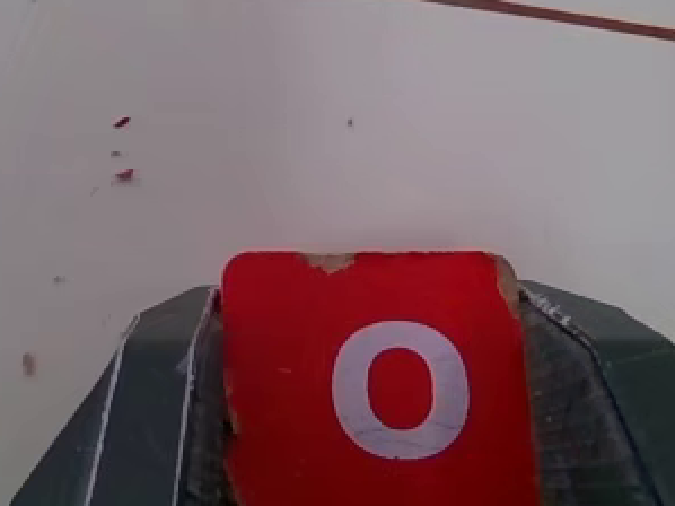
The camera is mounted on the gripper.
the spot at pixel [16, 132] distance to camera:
12 cm.
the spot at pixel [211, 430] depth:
8 cm.
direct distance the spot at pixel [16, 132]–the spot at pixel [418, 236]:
5 cm.
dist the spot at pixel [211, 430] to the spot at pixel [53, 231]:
4 cm.
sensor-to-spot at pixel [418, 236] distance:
11 cm.
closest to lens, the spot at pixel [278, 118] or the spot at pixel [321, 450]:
The spot at pixel [321, 450].
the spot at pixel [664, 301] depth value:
11 cm.
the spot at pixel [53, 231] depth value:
11 cm.
